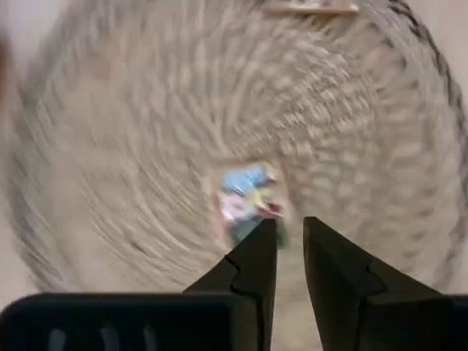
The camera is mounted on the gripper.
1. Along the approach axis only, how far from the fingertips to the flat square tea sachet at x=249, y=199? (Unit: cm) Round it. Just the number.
13
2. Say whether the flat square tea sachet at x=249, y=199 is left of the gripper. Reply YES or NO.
YES
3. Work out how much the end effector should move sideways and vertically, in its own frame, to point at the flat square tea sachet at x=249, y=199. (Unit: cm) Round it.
2 left, 5 down
